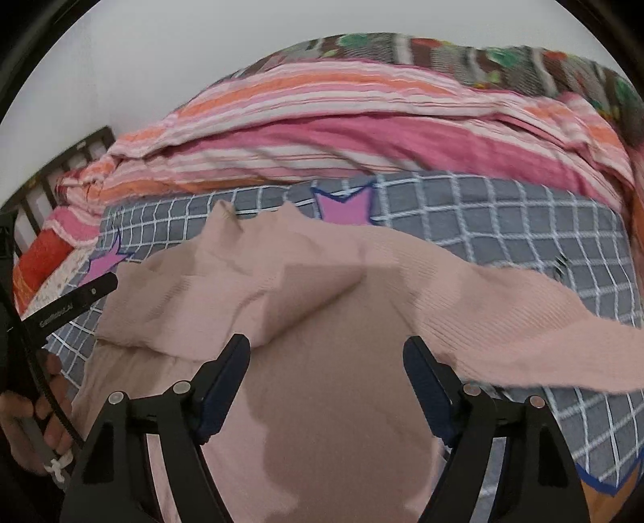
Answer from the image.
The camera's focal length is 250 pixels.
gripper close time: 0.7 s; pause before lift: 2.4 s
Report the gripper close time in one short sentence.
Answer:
The gripper close time is 0.7 s.
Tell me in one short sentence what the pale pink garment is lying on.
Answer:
The pale pink garment is lying on a grey checked cloth with star shapes.
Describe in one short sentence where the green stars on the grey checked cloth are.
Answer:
The stars on the grey checked cloth are pink-purple, not green, and they show above and to the left of the pale pink garment.
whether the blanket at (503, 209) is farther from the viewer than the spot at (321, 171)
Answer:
Nope
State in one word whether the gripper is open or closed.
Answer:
Open
